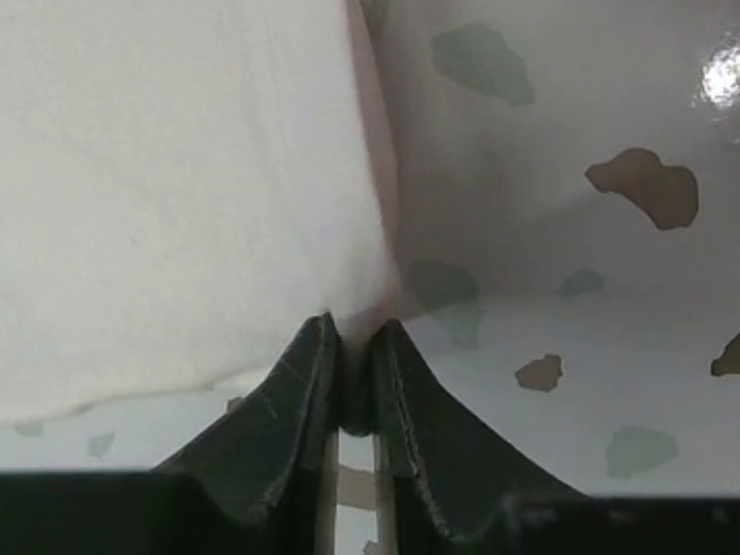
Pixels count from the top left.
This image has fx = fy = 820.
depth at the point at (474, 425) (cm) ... 9.5
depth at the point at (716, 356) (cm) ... 14.9
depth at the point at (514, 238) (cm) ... 15.0
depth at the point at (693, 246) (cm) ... 14.1
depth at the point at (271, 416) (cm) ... 9.7
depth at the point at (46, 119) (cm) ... 16.7
